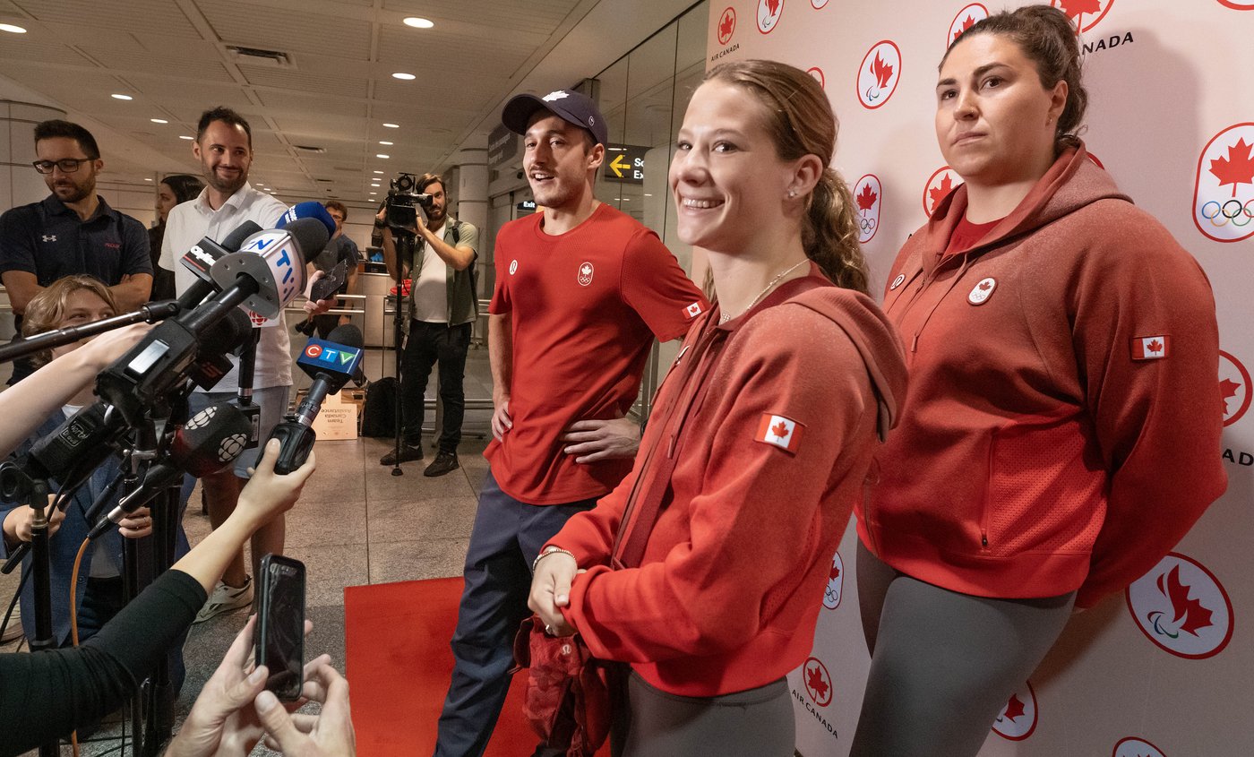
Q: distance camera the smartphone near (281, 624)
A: ~99.7 cm
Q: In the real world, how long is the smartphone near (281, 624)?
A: ~16.3 cm
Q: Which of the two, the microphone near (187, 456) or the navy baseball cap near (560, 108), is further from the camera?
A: the navy baseball cap
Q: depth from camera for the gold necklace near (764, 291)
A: ~109.6 cm
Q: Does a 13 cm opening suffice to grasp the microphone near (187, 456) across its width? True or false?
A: true
